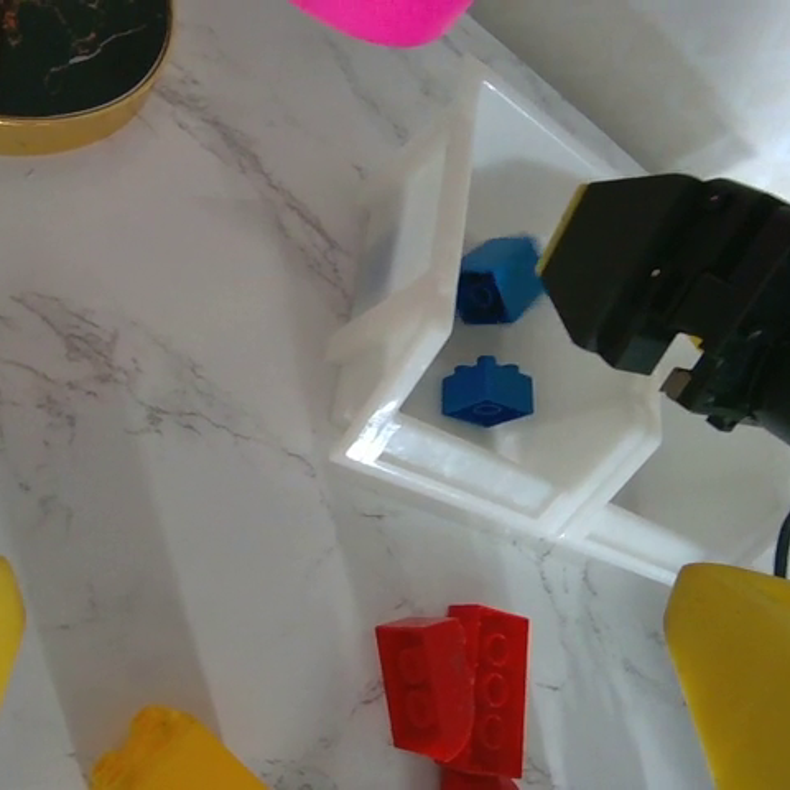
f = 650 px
Along the gripper's forward direction, how far do the fingertips have left to the red lego @ (x=422, y=649)? 9.9 cm
Looking down the gripper's axis, how far ahead of the tips is the yellow lego @ (x=168, y=752)? 4.0 cm
What's the sideways correction so the jaws line up with the red lego @ (x=422, y=649)? right by 3.0 cm
Relative to the hand, does the yellow lego @ (x=168, y=752) fall on the left or right? left
